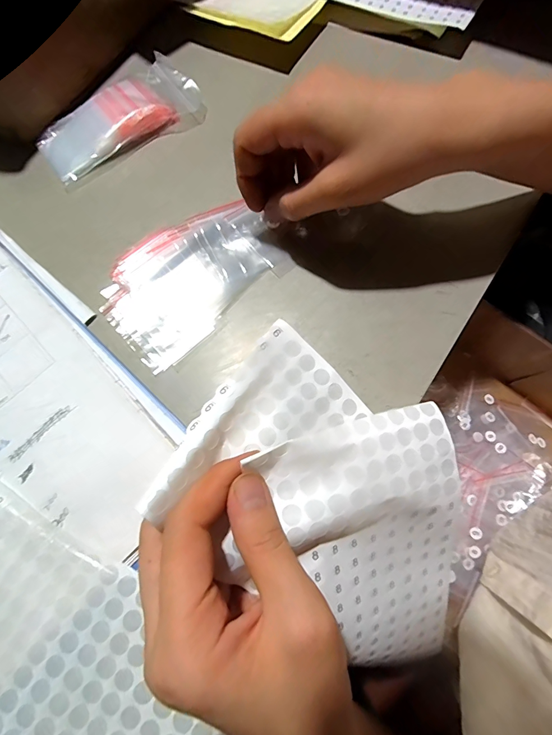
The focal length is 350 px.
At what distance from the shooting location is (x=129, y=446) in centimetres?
22.1

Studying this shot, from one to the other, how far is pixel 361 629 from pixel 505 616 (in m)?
0.126

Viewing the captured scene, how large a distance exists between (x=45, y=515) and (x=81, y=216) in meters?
0.231

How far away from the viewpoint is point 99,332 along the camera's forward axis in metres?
0.254

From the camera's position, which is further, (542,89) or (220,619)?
(542,89)

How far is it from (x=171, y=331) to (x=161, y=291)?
3.3 cm

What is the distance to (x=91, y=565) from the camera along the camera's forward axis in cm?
19.6

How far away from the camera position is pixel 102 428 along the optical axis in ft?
0.738

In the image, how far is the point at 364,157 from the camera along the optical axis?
0.627ft

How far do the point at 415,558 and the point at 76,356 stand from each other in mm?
255

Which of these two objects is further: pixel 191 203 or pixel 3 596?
pixel 191 203

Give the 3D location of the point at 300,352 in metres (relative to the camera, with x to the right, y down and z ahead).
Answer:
(0.015, -0.009, 0.209)

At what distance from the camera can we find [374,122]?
182 millimetres

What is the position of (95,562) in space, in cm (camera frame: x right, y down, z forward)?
(-10.1, 10.9, 19.7)

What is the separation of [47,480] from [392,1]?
1.676 ft

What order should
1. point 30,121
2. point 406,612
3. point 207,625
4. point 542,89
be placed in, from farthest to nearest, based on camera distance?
point 30,121, point 406,612, point 542,89, point 207,625

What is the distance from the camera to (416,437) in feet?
0.648

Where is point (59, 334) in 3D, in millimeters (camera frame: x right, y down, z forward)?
(-151, -23, 247)

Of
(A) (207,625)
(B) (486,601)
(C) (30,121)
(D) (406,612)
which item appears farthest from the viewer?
(C) (30,121)

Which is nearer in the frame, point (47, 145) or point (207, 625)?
point (207, 625)

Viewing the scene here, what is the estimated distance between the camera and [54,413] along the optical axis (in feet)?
0.753

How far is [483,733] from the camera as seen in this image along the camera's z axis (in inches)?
7.91

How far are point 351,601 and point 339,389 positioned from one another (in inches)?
4.78
